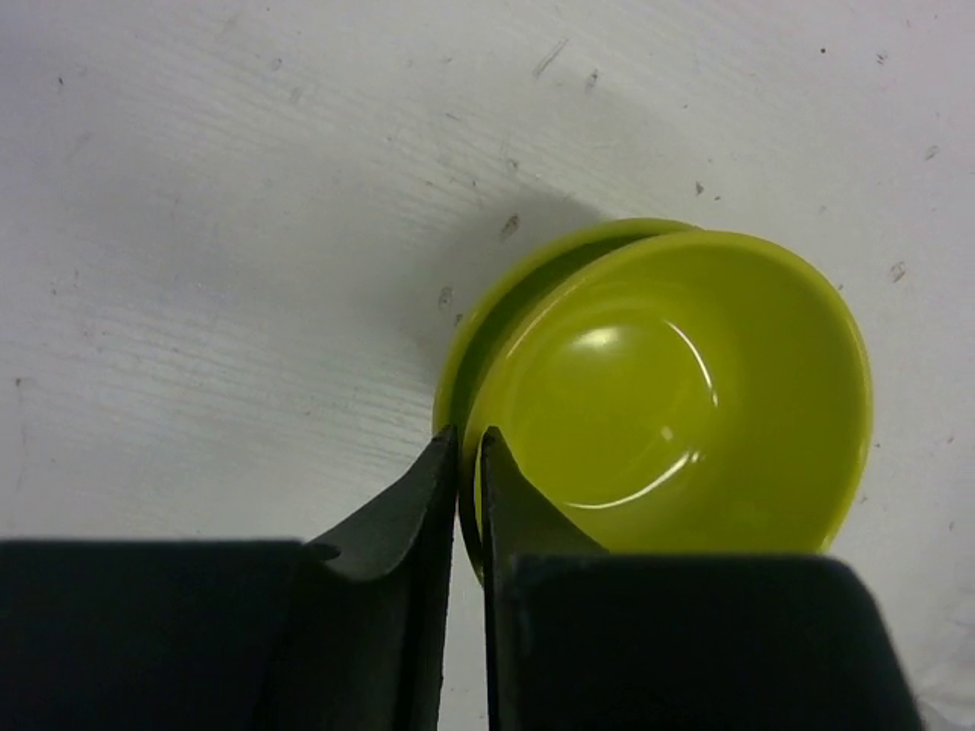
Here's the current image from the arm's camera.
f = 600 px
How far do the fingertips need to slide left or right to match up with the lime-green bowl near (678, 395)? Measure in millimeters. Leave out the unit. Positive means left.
-66
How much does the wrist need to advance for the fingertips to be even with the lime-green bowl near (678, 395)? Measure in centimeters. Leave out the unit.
3.8
